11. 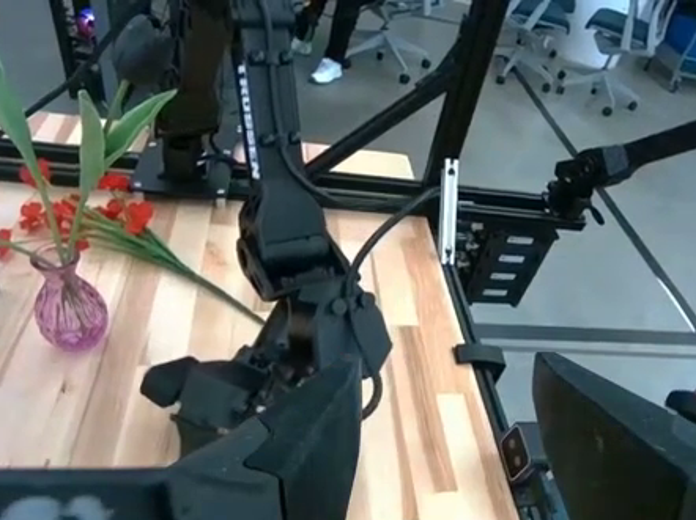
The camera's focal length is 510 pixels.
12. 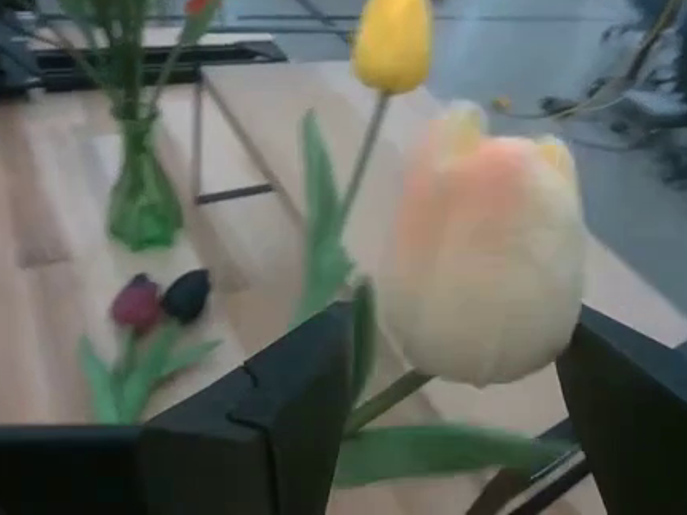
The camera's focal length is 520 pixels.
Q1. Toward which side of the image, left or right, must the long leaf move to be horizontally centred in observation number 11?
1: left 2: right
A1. 2: right

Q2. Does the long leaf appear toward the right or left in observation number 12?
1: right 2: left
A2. 2: left

